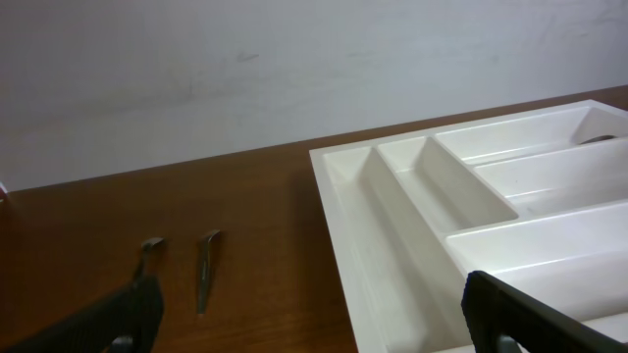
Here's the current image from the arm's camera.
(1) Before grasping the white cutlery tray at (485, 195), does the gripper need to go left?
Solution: no
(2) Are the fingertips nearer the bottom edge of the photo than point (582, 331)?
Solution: no
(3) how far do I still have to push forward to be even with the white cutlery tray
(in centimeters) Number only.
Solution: 22
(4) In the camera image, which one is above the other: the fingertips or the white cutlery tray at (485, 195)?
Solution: the white cutlery tray at (485, 195)
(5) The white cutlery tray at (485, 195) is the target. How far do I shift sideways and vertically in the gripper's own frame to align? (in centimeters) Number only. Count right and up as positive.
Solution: 18, -9
